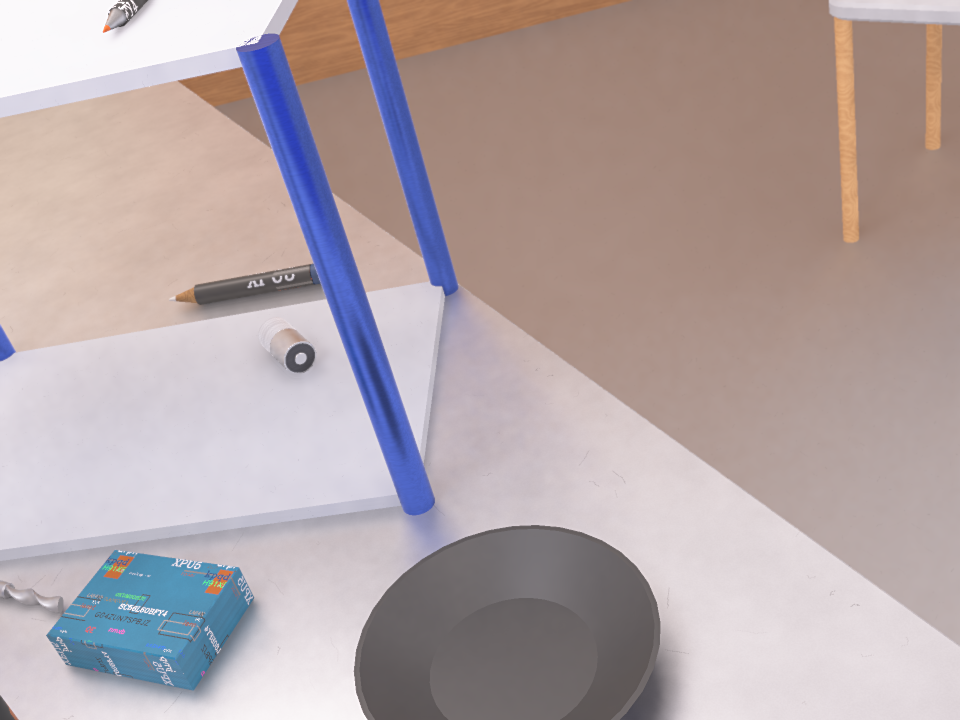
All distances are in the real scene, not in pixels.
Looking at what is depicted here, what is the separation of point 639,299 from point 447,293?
124.3 cm

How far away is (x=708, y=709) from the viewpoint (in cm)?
52.3

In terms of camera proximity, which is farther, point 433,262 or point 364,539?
point 433,262

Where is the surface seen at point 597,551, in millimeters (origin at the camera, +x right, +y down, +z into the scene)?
(62, 102, 589)

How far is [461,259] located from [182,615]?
1776 millimetres

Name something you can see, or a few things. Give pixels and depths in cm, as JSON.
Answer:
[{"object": "battery", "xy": [287, 345], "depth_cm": 80.5}, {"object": "marker", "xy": [250, 285], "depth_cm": 93.8}]

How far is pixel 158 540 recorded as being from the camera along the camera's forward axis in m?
0.714

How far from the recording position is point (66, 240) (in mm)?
1135

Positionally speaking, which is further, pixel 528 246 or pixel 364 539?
pixel 528 246

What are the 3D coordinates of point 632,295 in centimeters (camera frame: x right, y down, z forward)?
(28.8, -12.2, 209.3)

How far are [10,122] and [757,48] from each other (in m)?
2.012

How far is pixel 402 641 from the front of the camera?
581mm

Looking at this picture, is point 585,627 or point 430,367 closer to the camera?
point 585,627

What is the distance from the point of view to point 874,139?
2.367m

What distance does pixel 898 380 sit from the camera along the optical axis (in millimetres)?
1732

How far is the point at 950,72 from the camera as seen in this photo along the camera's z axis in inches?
99.97

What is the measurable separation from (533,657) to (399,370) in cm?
28.2

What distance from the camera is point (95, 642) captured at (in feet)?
2.006
